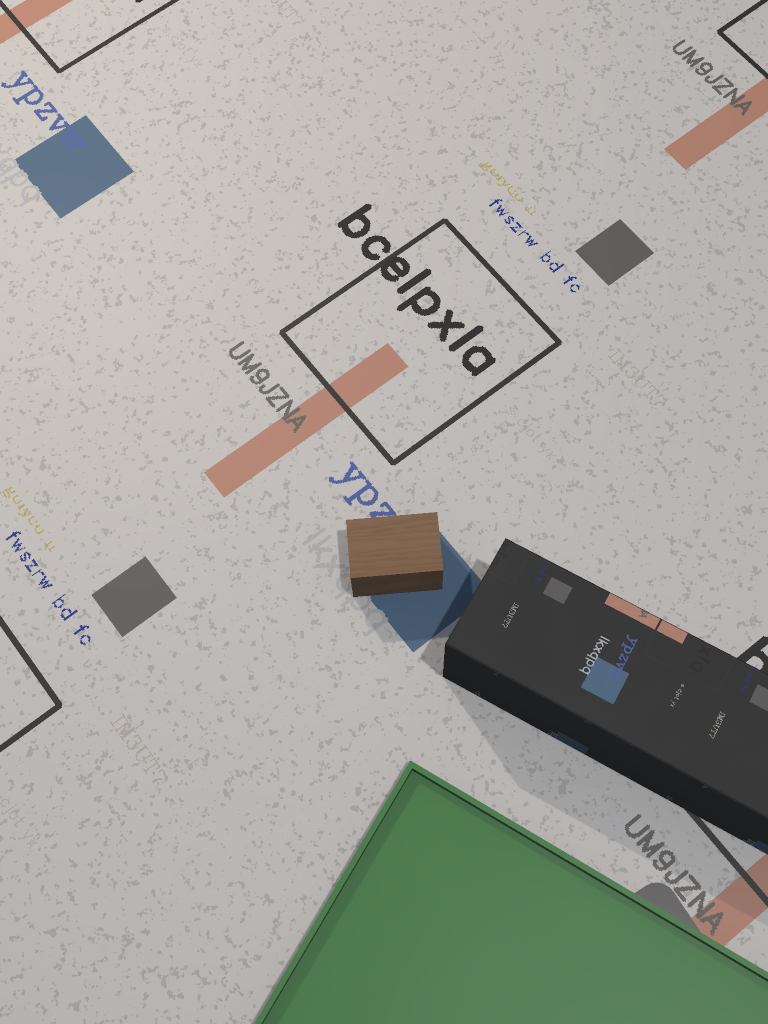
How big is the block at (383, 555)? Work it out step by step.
Physical size ≈ 4.9 cm
Opposite edges: (349, 558), (440, 550)
Apparent size = sqrt((440 - 349)^2 + (558 - 550)^2) = 91 px
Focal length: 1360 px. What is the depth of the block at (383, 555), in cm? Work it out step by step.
Depth = focal length * physical size / apparent size = 1360 * 4.9 / 91 = 73.2 cm
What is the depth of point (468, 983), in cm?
68.3
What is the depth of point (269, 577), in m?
0.766
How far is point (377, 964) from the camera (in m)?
0.687
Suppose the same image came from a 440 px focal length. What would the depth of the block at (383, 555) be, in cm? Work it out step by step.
Depth = focal length * physical size / apparent size = 440 * 4.9 / 91 = 23.7 cm
